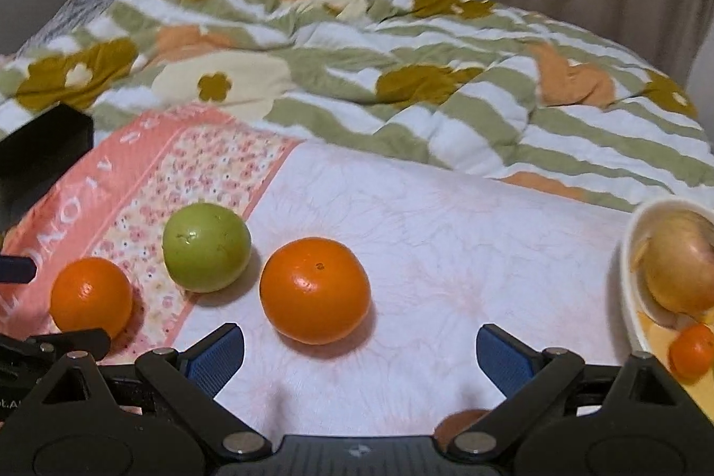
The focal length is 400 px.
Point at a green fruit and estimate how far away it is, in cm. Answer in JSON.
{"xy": [207, 244], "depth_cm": 20.9}
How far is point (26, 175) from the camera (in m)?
0.588
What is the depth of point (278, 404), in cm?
19.7
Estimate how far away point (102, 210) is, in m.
0.277
